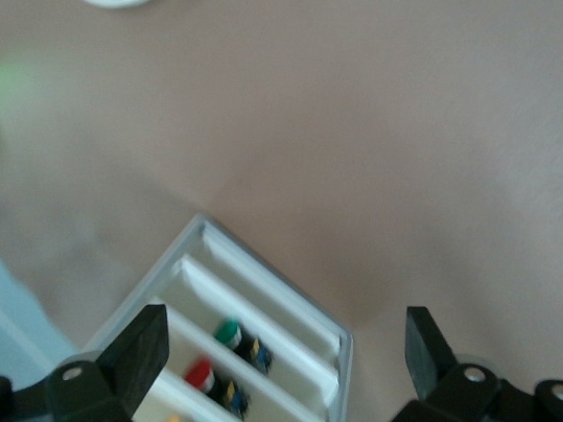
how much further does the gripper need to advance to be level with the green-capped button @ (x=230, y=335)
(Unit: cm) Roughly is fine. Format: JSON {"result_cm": 31}
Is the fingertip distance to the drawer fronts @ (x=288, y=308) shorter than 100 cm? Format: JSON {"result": true}
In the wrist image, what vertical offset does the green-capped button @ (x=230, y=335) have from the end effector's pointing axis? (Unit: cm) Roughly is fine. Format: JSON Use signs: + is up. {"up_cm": -16}
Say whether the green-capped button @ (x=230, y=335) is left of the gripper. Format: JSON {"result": true}
